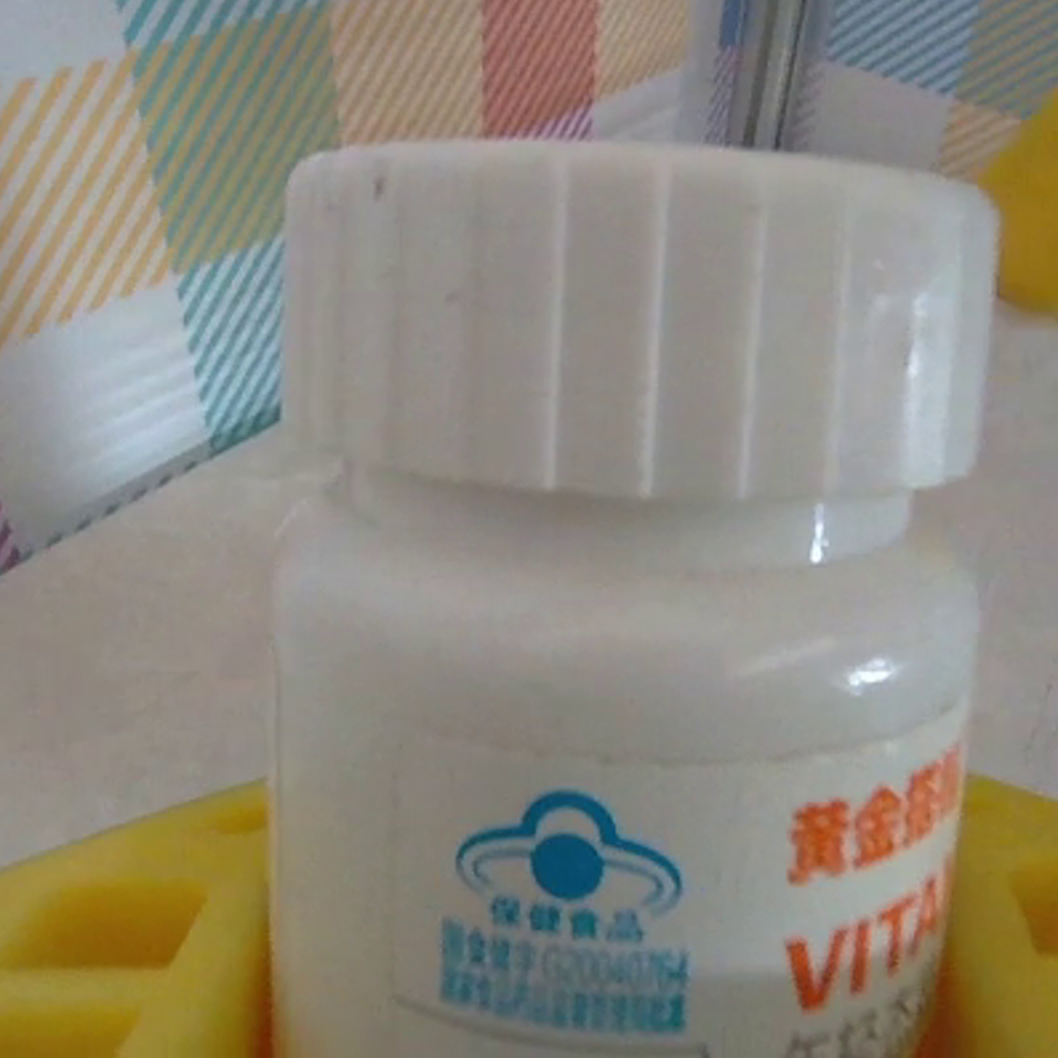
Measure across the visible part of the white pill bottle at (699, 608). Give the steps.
Physical size ~ 4.0 cm
Edge pixels: (275, 593), (976, 618)
Size in pixels = sqrt((976 - 275)**2 + (618 - 593)**2) = 701 px
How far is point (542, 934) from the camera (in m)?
0.052
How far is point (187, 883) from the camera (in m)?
0.067
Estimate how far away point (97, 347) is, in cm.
39.4
